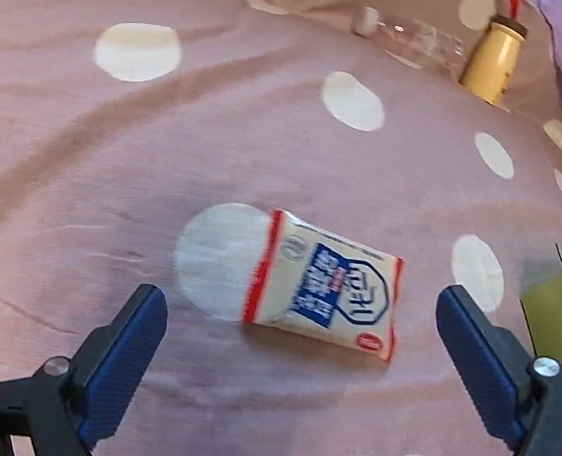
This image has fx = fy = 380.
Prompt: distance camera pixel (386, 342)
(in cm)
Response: 21.0 centimetres

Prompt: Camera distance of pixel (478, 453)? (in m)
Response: 0.196 metres

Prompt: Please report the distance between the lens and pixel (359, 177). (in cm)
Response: 28.0 centimetres

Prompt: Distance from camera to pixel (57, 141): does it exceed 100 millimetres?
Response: Yes

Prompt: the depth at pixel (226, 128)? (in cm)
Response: 25.1 centimetres

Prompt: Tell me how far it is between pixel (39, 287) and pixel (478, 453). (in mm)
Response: 283 millimetres

